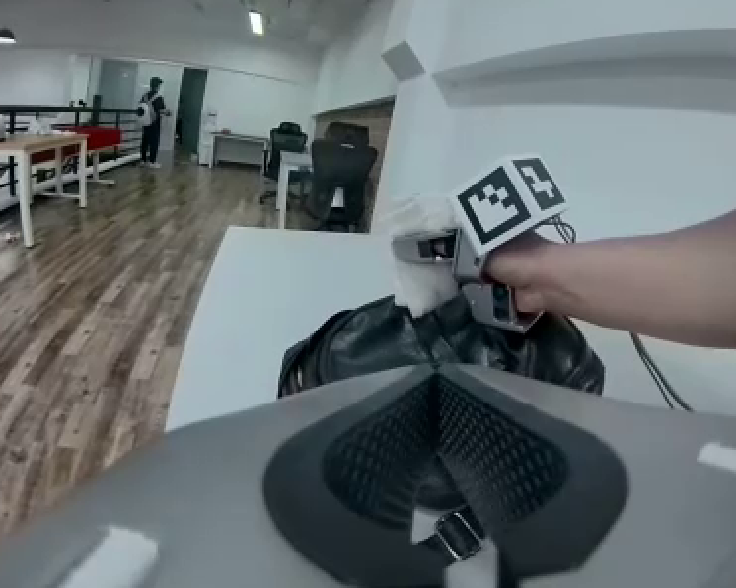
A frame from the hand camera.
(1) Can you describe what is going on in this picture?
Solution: In an open office-like room, someone's hand holds a gripping device with a marker cube on it, next to a white cloth and a shiny black bag-like item on a white table. In the background there are desks, dark office chairs and a person standing near a doorway.
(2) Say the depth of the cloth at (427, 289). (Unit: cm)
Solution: 36.1 centimeters
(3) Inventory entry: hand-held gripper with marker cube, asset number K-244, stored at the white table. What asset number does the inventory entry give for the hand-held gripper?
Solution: The asset number given is K-244.
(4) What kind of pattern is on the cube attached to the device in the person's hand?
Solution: Black and white square marker pattern
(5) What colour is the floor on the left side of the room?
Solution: Brown
